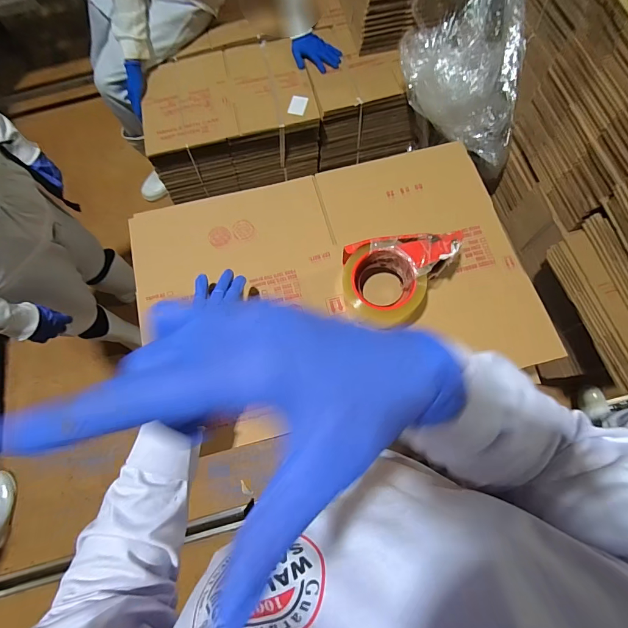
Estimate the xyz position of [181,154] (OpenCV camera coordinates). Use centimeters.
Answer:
(-40.9, -49.4, 110.9)

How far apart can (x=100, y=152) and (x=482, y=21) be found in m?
1.636

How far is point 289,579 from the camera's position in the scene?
0.679 feet

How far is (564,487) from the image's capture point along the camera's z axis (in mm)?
230

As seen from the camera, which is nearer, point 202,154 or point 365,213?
point 365,213

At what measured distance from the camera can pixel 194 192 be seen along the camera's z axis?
1.248 meters

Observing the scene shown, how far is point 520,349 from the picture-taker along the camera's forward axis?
1.714ft

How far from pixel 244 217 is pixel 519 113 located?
0.927 meters

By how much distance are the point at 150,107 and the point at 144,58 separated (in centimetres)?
15.6

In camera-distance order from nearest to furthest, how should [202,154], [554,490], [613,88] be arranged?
[554,490], [613,88], [202,154]

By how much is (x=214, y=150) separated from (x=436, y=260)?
0.926 meters

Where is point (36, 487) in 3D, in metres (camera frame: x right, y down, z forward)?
(-1.024, 0.641, 1.323)

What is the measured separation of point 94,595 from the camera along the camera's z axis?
285mm

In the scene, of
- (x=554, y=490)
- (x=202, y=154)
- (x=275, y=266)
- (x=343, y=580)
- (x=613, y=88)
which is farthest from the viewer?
(x=202, y=154)

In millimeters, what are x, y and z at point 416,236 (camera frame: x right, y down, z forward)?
(130, -98, 454)

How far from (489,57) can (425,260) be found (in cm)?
79.0

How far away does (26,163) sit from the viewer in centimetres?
84.7

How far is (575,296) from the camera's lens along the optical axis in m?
0.851

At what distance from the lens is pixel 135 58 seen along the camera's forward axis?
1104mm

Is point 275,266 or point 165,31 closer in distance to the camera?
point 275,266

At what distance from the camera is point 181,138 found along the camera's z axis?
3.547 feet

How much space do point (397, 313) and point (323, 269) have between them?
124 millimetres

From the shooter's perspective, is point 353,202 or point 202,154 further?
point 202,154
